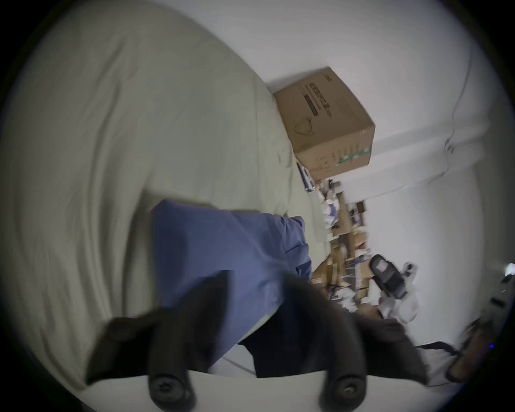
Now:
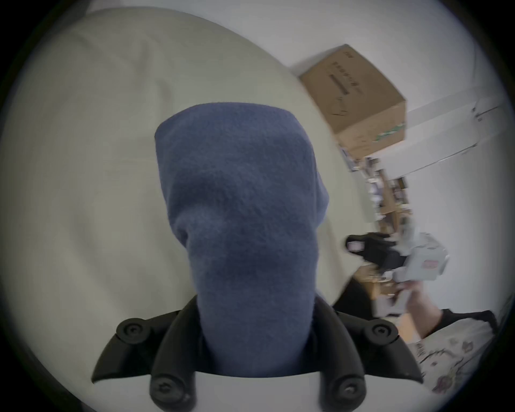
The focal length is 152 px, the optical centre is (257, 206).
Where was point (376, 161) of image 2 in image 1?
[338, 184]
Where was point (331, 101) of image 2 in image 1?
[300, 121]
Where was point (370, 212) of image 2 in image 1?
[322, 232]
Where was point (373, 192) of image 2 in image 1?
[329, 213]
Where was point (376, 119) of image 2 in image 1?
[341, 143]
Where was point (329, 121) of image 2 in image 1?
[294, 139]
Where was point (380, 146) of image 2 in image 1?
[342, 169]
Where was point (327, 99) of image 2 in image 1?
[296, 117]
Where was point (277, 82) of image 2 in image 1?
[244, 93]
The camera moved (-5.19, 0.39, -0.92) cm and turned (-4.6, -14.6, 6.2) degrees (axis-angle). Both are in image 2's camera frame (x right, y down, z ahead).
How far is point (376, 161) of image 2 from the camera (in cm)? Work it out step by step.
In image 1: (338, 184)
Lens distortion: too large to triangulate
Estimated depth ~ 236.6 cm
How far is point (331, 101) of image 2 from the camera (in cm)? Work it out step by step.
In image 1: (300, 121)
Lens distortion: too large to triangulate
Estimated depth ~ 69.3 cm
